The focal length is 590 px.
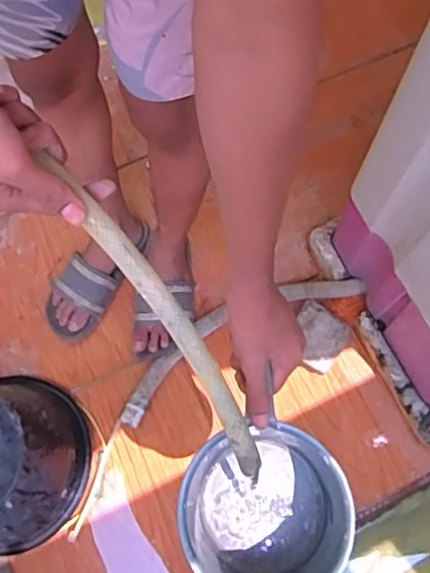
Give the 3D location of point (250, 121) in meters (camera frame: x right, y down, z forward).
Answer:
(0.022, -0.103, 0.367)

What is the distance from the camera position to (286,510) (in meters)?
0.65

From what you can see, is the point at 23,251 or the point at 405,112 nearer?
the point at 405,112

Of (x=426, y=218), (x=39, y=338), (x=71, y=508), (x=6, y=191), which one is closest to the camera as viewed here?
(x=6, y=191)

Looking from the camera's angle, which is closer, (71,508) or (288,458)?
(288,458)

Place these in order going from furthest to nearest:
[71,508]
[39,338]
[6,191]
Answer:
[39,338] → [71,508] → [6,191]

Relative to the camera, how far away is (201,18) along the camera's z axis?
1.088 feet

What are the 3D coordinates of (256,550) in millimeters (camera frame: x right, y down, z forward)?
(42, 271, 633)

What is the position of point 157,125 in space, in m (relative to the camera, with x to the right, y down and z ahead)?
(-0.071, -0.198, 0.719)

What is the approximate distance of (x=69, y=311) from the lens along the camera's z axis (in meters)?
1.12

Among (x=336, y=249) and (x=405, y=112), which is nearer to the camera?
(x=405, y=112)

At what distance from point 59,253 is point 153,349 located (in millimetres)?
297

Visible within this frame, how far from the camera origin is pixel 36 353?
3.742 ft

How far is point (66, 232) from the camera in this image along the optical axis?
1233 mm

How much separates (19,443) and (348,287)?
2.080ft

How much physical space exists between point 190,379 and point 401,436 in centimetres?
38.8

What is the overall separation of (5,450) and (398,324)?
65.8 centimetres

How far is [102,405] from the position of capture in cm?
110.4

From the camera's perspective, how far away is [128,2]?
0.56 meters

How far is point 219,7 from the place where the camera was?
12.13 inches

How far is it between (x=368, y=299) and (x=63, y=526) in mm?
661

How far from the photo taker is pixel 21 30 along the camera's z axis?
64.2 cm

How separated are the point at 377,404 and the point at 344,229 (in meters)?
0.33
